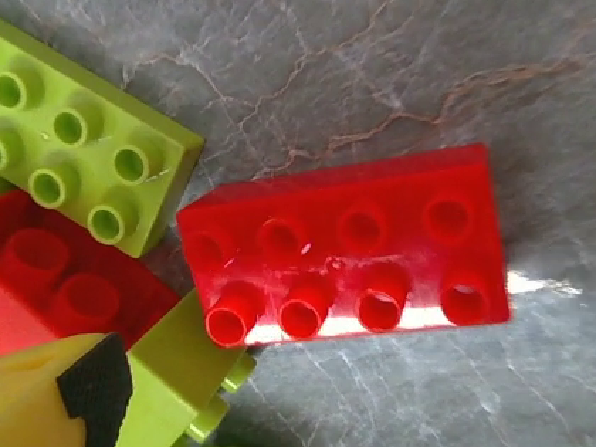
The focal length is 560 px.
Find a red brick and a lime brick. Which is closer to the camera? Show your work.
Red brick: pixel (356, 249), depth ≈ 10.4 cm
Lime brick: pixel (50, 135), depth ≈ 12.5 cm
Compare the depths: 10.4 < 12.5
Closer: red brick
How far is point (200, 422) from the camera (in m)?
0.117
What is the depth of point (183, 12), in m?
0.123
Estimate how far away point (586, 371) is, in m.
0.124
